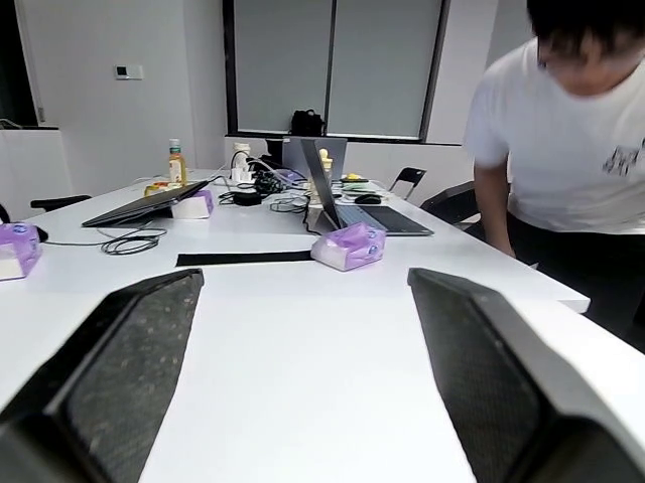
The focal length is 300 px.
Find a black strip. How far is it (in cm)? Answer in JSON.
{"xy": [203, 259], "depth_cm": 58.3}
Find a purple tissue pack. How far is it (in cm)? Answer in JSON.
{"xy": [353, 247], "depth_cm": 55.7}
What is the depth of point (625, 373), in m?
0.33
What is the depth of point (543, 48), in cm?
43.2
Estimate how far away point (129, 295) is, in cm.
7.0
